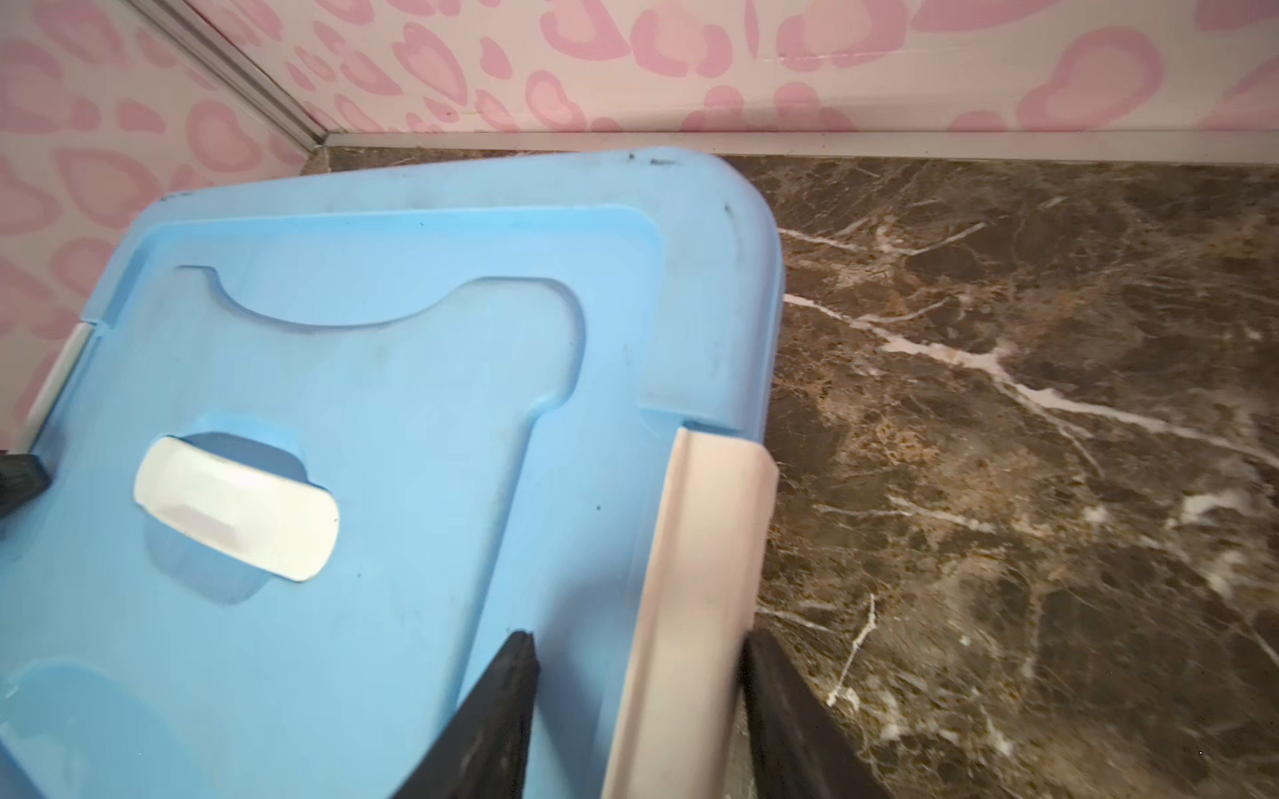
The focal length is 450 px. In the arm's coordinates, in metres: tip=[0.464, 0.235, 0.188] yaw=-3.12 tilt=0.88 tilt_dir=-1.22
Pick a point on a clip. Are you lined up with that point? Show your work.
Clip: pixel (699, 554)
Spot straight below the gripper: (630, 657)
Gap right in the image ≈ 0.018 m
Gap up in the image ≈ 0.019 m
Image right, in the arm's axes = (cos(yaw), sin(yaw)) = (cos(-3.12), sin(-3.12)) = (-1.000, -0.022)
Image up, in the arm's axes = (-sin(yaw), cos(yaw)) = (0.022, -1.000)
Move = gap right × image right + gap up × image up = 0.018 × (-1.000, -0.022) + 0.019 × (0.022, -1.000) = (-0.018, -0.019) m
Target = tip + move = (0.464, 0.235) + (-0.018, -0.019) = (0.446, 0.216) m
Length of the move = √((-0.018)² + (-0.019)²) = 0.026 m
Lined up (within 0.02 m)? 0.026 ≥ 0.02, so no
